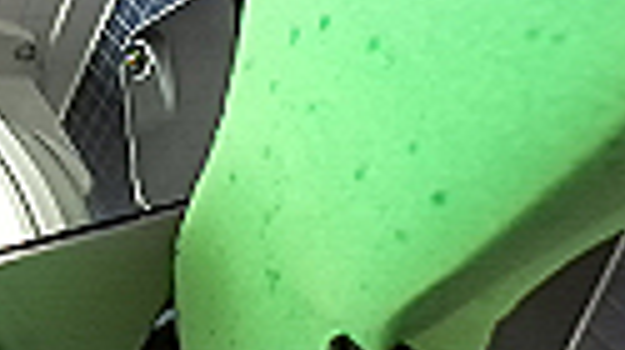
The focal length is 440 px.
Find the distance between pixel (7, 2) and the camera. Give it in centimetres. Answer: Roughly 86.5 centimetres.
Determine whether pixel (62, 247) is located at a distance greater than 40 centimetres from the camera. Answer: No.
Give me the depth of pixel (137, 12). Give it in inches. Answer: Roughly 39.6 inches.
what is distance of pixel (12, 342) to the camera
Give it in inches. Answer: Roughly 4.9 inches.
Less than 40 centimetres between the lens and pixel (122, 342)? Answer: Yes.
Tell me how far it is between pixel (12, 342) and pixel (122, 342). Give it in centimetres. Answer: Roughly 5.1 centimetres.
